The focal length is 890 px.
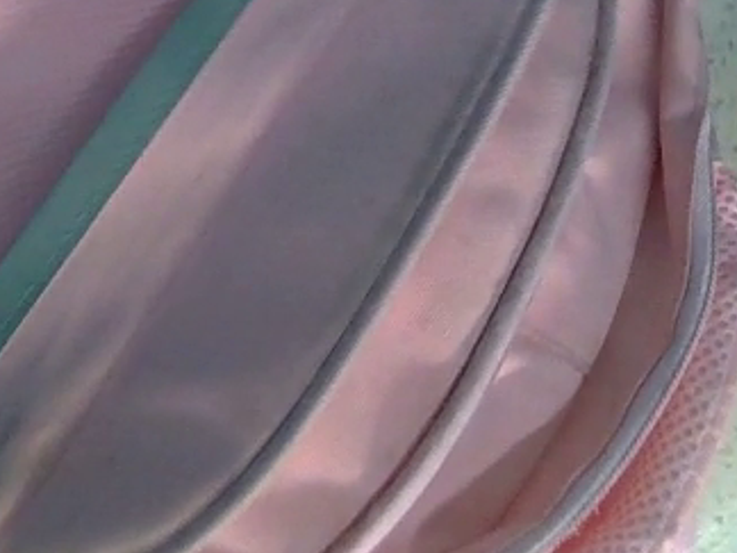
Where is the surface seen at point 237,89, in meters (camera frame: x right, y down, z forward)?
(-0.024, -0.035, 0.162)

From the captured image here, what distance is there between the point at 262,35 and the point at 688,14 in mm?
119

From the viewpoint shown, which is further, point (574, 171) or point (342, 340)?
point (574, 171)

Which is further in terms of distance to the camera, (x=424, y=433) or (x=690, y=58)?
(x=690, y=58)

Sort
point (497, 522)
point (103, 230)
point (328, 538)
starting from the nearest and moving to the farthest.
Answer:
1. point (103, 230)
2. point (328, 538)
3. point (497, 522)

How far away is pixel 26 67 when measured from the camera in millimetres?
156

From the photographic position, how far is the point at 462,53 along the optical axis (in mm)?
173

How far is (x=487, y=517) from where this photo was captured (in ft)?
0.684

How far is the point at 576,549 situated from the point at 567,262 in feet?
0.219

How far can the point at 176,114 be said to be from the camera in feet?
0.516

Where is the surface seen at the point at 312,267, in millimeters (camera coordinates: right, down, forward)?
(-10, -2, 160)

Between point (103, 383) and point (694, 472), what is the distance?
5.62 inches

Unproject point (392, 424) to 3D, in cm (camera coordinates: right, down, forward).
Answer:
(0.4, 2.9, 17.9)

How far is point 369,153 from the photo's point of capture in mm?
166

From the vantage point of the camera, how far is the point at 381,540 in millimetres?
194

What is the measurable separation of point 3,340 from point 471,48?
0.102m

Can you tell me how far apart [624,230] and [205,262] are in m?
0.113

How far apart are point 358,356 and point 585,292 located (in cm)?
7.9

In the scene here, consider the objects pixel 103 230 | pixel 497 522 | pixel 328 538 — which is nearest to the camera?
pixel 103 230

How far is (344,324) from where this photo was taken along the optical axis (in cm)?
15.8

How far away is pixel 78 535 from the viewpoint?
0.472 feet

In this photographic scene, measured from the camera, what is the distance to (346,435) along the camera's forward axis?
0.574ft

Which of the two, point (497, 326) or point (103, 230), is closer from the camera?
point (103, 230)
